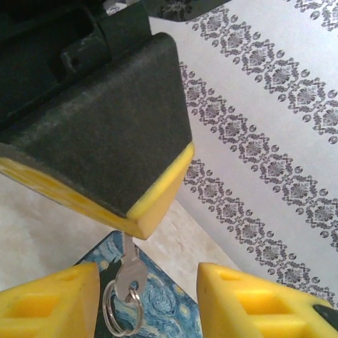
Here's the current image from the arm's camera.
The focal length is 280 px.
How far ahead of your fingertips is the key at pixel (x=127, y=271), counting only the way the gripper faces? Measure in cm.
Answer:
Roughly 1.3cm.
